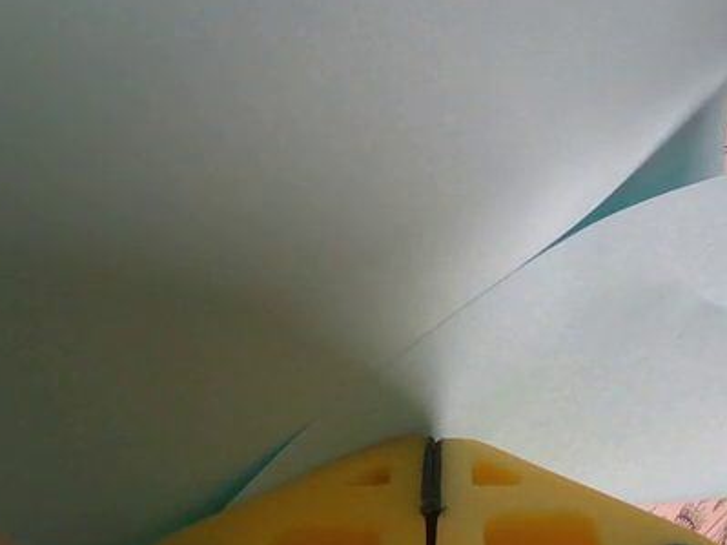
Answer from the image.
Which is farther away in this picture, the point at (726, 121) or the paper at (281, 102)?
The point at (726, 121) lies farther out.
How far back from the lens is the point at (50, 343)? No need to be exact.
Somewhere near 6 centimeters.
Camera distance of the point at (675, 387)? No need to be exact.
That's 11 centimeters.
